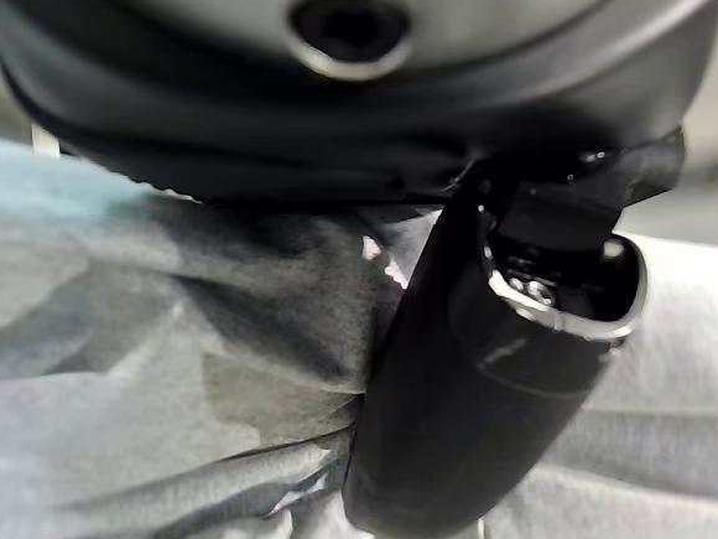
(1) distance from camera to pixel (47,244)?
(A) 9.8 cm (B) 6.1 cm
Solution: A
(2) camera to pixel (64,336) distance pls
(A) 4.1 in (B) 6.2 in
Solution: A
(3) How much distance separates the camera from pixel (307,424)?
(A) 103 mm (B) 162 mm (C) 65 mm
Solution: A
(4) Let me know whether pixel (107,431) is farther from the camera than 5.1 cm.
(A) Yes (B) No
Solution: A
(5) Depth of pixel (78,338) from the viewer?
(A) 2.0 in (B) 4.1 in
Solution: B
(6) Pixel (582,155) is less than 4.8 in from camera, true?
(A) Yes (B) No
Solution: A
